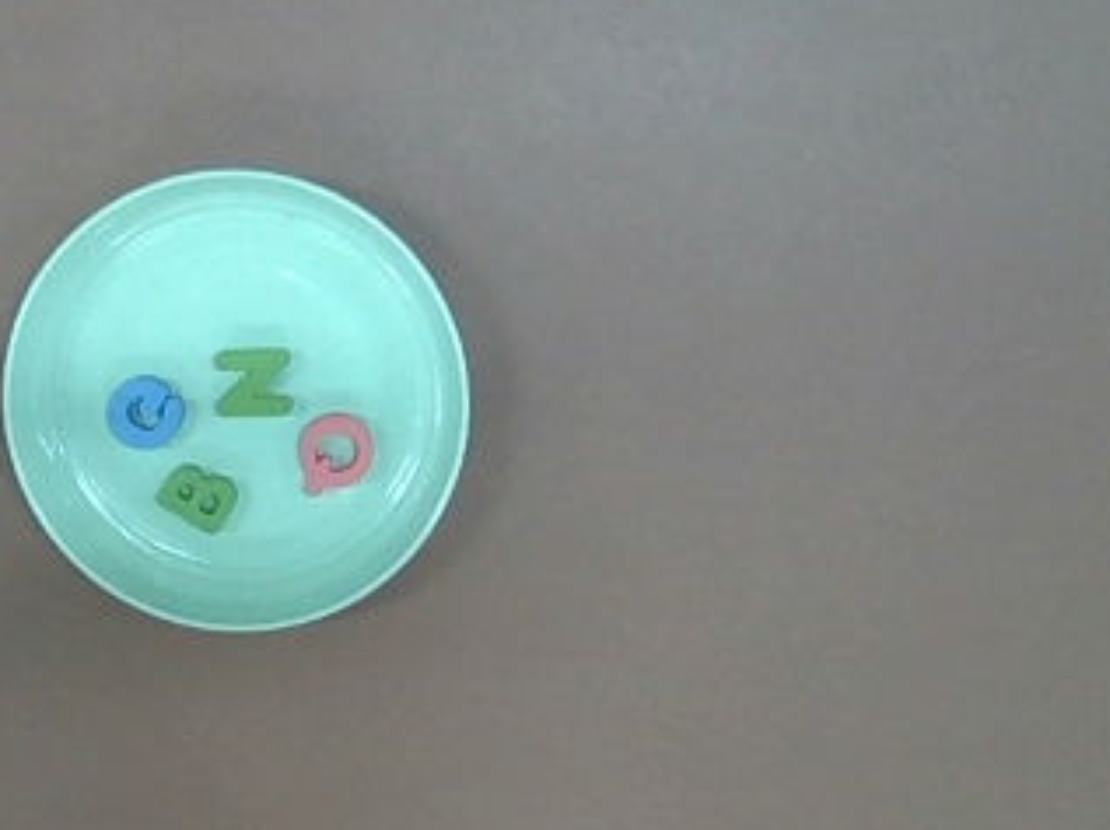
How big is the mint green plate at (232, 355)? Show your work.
Real size ≈ 19.7 cm
Edges: (5, 400), (467, 400)
Size in the image = 467 − 5 = 462 px
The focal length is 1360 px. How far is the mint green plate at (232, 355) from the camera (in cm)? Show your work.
Depth = focal length × real size / size in the image = 1360 × 19.7 / 462 = 58.0 cm
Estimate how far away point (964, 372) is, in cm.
59.0
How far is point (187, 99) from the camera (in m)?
0.579
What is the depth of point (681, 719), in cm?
61.8
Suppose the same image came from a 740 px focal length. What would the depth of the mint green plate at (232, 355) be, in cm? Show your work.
Depth = focal length × real size / size in the image = 740 × 19.7 / 462 = 31.6 cm
